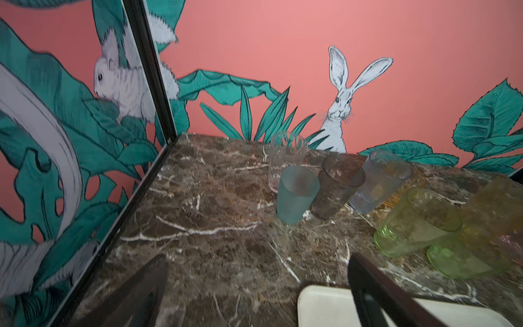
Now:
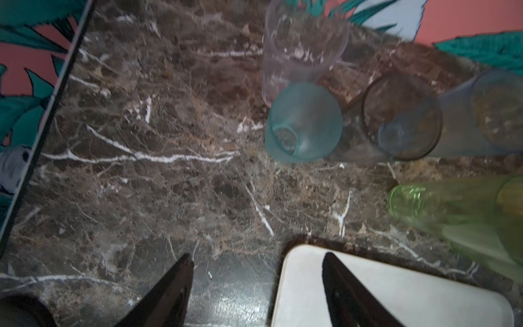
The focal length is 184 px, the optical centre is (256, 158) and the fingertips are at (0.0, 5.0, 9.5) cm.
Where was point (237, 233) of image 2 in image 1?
[270, 284]
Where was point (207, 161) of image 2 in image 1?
[240, 229]
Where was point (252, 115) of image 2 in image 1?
[265, 198]
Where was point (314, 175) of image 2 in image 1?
[316, 231]
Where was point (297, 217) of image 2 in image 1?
[314, 264]
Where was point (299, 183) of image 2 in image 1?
[308, 238]
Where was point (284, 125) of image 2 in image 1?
[287, 190]
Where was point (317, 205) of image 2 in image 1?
[326, 253]
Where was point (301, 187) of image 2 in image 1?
[309, 240]
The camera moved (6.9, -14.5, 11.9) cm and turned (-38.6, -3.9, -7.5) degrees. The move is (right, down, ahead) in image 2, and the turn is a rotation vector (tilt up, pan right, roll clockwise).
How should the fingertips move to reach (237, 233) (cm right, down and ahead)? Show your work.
Match in image 1: (270, 284)
Lens distortion: small
With the camera's turn undone = (270, 284) rotated by (38.6, 3.9, 7.5) degrees = (273, 146)
Parallax in y = 146 − 233 = -87 px
Pixels from centre = 146 − 158 = -12 px
Depth = (focal length × move down − pixels from centre × move ahead) / parallax = (184 × (-14.5) − (-12) × 11.9) / (-87) = (-2668 − (-142.8)) / (-87) = -2525.2 / (-87) = 29.0 cm
Right of the camera ≈ -3.0 cm
Down from the camera ≈ 11.1 cm
From the fingertips = (right, down, depth) − fingertips = (-3.0, 11.1, 29.0) − (0.0, 5.0, 9.5) = (-3.0, 6.1, 19.5) cm
Between the fingers? no
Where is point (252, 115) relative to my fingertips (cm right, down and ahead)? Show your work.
Match in image 1: (265, 198)
Lens distortion: small, but non-square pixels can throw off triangulation
Estimated depth ≈ 30.6 cm
Right of the camera ≈ -0.7 cm
Down from the camera ≈ -6.7 cm
From the fingertips = (right, down, depth) − fingertips = (-0.7, -6.7, 30.6) − (0.0, 5.0, 9.5) = (-0.7, -11.7, 21.1) cm
Between the fingers? no
